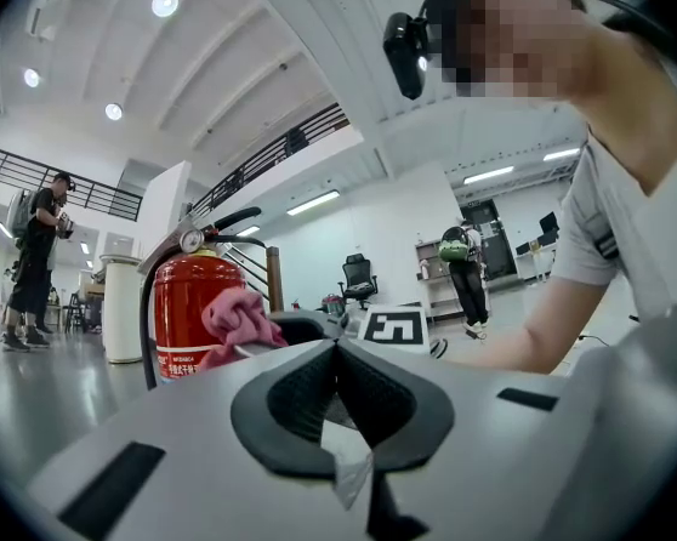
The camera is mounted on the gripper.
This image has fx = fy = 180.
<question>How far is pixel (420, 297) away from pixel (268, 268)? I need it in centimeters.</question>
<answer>I'd say 246.8 cm.</answer>
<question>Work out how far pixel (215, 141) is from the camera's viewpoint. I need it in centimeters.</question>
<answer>382.7 cm or so.</answer>
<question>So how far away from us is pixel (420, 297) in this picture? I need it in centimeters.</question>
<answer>Roughly 288.7 cm from the viewpoint.</answer>
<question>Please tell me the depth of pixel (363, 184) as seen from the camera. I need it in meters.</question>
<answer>Maybe 3.423 m.</answer>
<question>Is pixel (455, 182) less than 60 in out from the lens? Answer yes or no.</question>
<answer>No.</answer>
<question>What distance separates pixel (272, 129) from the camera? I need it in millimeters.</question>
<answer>It's roughly 3709 mm from the lens.</answer>
